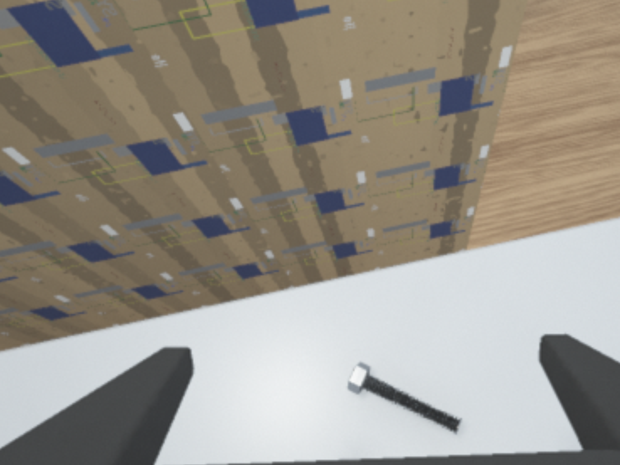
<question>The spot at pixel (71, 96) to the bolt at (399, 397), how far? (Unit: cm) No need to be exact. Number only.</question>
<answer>37</answer>
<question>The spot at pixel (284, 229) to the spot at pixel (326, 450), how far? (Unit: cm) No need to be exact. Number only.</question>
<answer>47</answer>
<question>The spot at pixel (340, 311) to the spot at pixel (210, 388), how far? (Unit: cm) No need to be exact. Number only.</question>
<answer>7</answer>
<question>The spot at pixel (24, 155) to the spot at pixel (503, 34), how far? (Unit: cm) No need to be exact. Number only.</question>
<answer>47</answer>
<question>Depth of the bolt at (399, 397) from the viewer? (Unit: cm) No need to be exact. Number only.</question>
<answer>22</answer>
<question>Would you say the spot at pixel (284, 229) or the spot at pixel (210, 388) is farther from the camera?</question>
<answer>spot at pixel (284, 229)</answer>
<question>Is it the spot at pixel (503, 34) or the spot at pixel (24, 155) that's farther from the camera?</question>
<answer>spot at pixel (24, 155)</answer>
